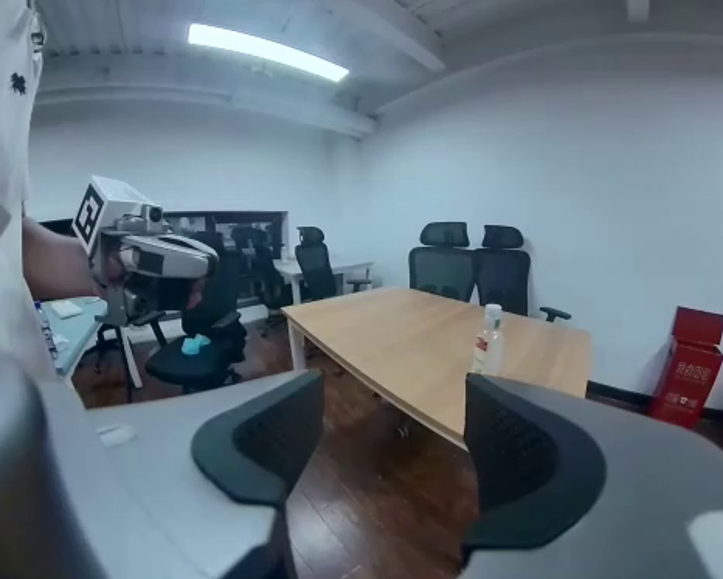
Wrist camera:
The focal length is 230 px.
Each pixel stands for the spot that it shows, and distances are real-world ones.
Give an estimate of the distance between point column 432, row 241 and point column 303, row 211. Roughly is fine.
1.8 m

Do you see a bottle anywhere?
yes

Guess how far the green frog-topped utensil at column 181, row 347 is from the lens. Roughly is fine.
This photo doesn't show any green frog-topped utensil.

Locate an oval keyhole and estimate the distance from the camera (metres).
I can't spot any oval keyhole.

